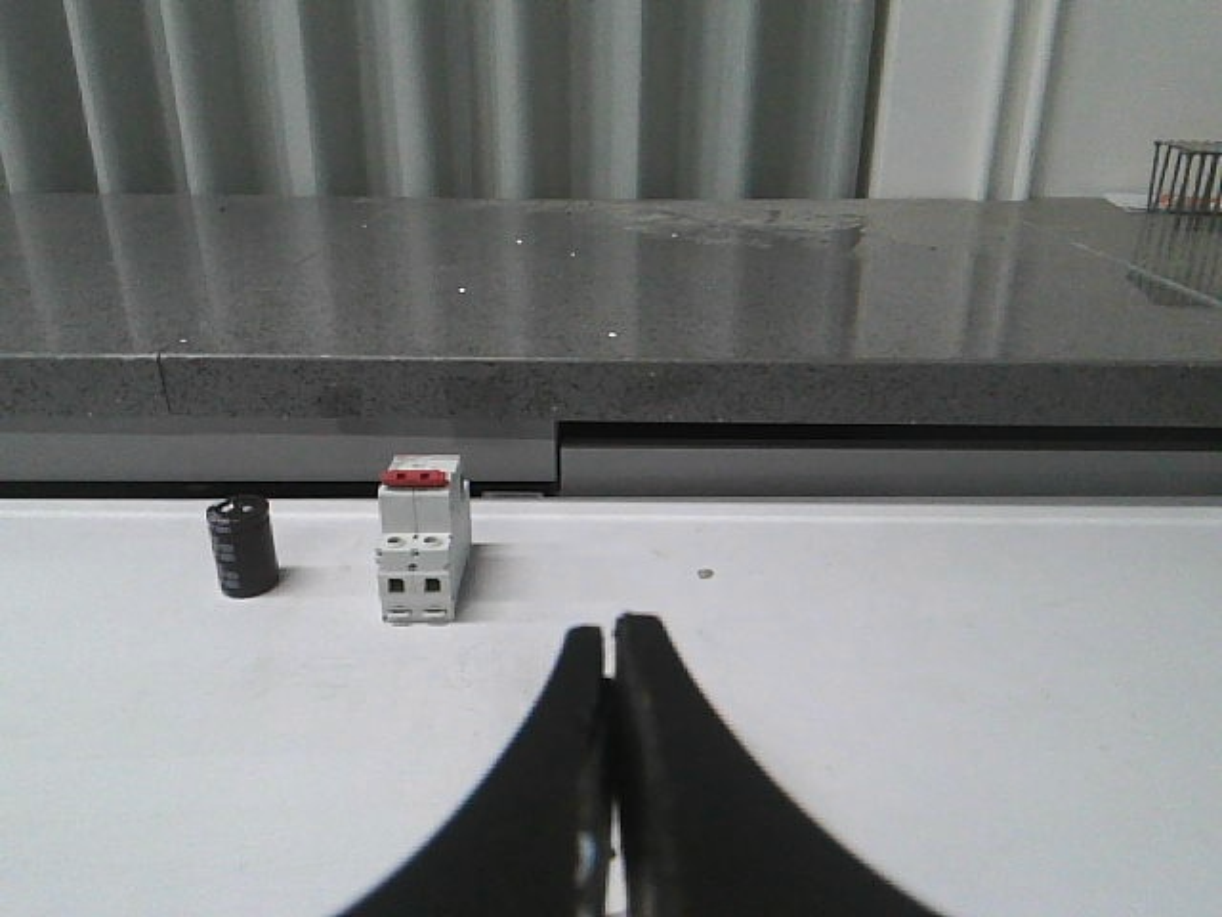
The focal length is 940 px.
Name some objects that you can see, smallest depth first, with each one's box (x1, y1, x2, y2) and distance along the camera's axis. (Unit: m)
black cylinder: [206, 495, 279, 598], 0.473 m
black wire basket: [1148, 139, 1222, 214], 0.953 m

